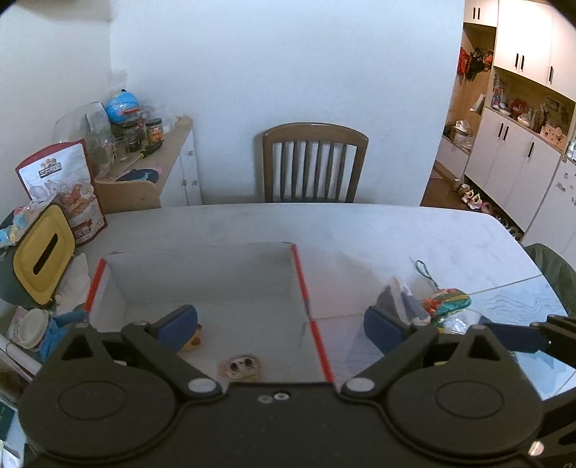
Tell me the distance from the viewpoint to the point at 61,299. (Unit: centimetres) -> 36.8
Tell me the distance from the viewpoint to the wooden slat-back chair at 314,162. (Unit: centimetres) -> 118.2
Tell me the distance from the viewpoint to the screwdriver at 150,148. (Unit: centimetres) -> 77.3
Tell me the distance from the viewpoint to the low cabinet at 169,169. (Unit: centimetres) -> 70.7
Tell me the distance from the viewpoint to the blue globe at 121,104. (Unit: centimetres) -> 79.6
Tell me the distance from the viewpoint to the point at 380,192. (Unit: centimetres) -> 143.3
